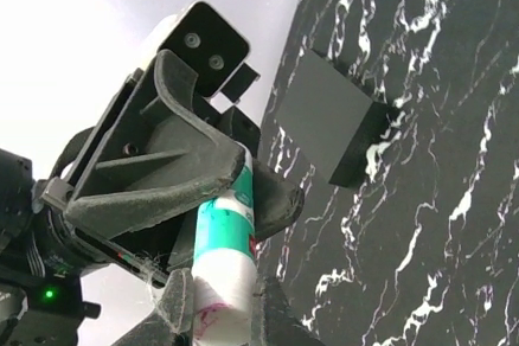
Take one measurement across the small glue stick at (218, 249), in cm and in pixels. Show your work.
Actual span ~ 1.7 cm
Opposite edges: (194, 249), (254, 249)
Span in pixels = 254 - 194 = 60 px
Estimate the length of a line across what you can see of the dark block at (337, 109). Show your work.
Actual span ~ 9.8 cm
Opposite edges: (305, 154), (356, 85)
Span in pixels = sqrt((356 - 305)**2 + (154 - 85)**2) = 86 px
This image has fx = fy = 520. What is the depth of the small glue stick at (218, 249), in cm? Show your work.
Depth = focal length * actual span / span in pixels = 520 * 1.7 / 60 = 14.7 cm
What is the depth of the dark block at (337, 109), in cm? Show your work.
Depth = focal length * actual span / span in pixels = 520 * 9.8 / 86 = 59.3 cm
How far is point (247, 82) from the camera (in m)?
0.32
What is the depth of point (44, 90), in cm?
64.9
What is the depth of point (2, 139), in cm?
64.7
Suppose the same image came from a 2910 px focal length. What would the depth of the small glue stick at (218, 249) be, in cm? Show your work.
Depth = focal length * actual span / span in pixels = 2910 * 1.7 / 60 = 82.5 cm
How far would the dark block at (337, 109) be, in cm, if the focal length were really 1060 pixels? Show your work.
Depth = focal length * actual span / span in pixels = 1060 * 9.8 / 86 = 120.8 cm
